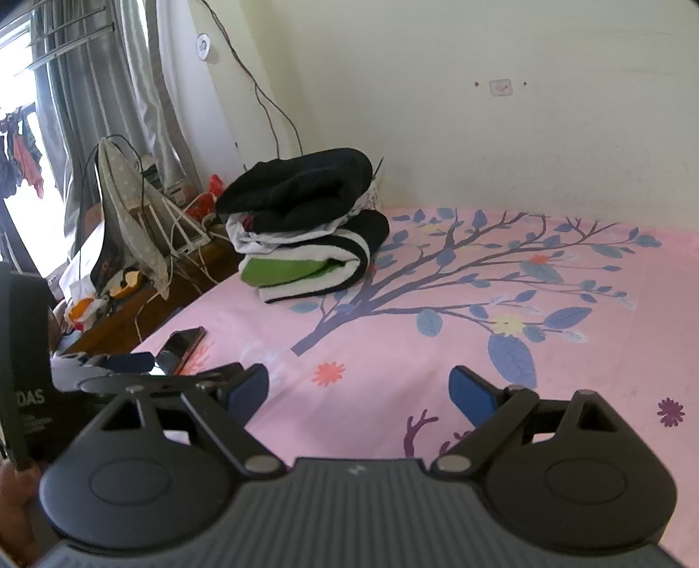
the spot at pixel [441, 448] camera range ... 196 mm
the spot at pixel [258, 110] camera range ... 689 mm
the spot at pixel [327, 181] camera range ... 353 mm
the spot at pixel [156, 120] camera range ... 859 mm
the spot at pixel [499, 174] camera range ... 454 mm
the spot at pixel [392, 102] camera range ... 509 mm
